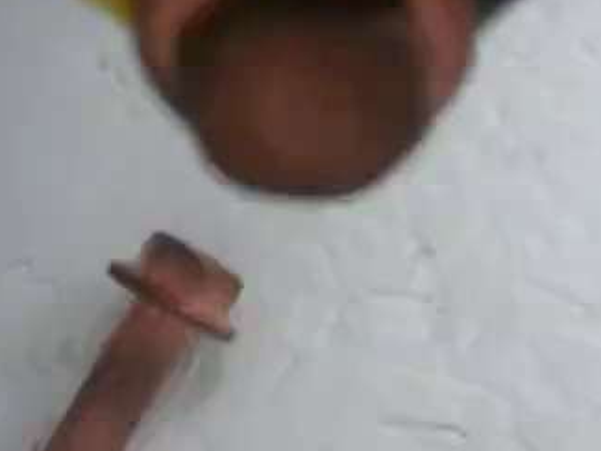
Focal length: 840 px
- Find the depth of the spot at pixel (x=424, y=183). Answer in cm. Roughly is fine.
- About 25 centimetres from the camera.
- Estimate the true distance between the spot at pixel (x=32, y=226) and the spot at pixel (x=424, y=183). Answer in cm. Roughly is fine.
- It's about 12 centimetres.
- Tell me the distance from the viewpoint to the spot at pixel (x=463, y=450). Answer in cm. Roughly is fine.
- Roughly 25 centimetres.
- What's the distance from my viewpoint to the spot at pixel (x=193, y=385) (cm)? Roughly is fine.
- I'd estimate 26 centimetres.
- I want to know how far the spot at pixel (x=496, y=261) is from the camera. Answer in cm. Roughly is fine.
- It's about 25 centimetres away.
